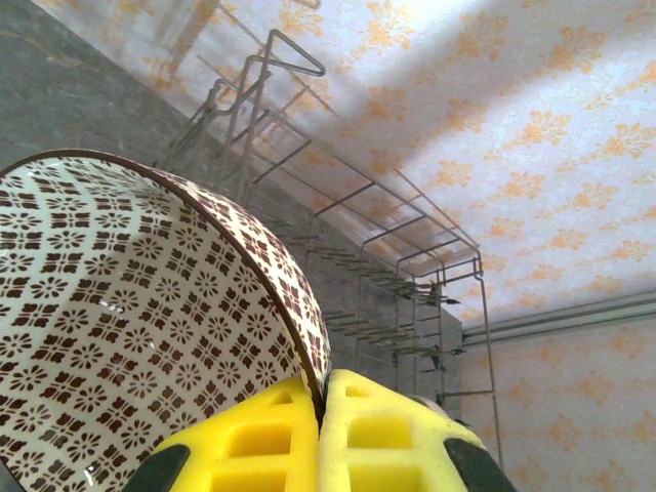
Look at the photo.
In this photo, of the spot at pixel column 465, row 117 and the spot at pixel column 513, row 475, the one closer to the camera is the spot at pixel column 465, row 117.
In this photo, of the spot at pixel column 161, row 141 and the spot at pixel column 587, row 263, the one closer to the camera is the spot at pixel column 161, row 141.
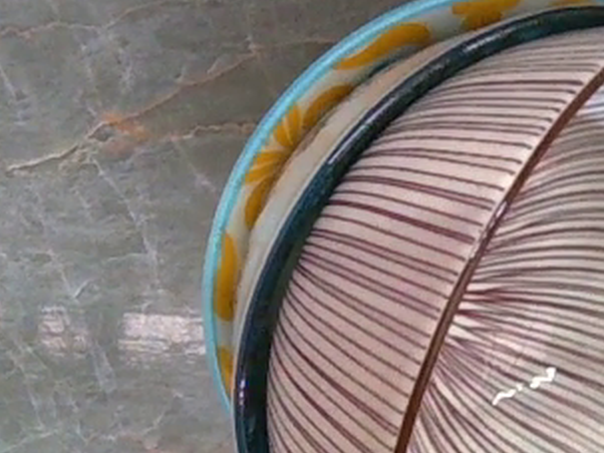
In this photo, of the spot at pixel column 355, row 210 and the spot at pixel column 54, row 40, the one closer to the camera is the spot at pixel column 355, row 210.
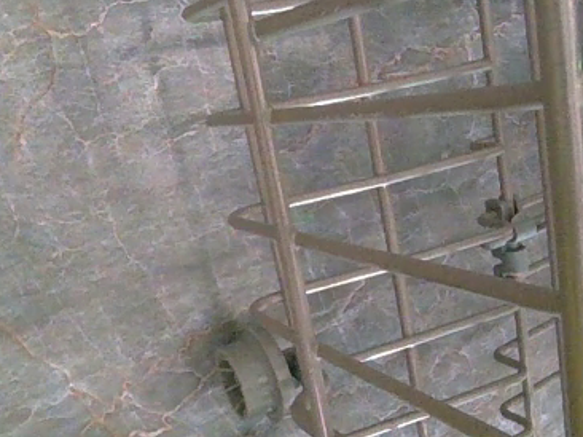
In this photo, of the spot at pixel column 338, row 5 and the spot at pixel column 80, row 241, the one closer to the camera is the spot at pixel column 338, row 5.
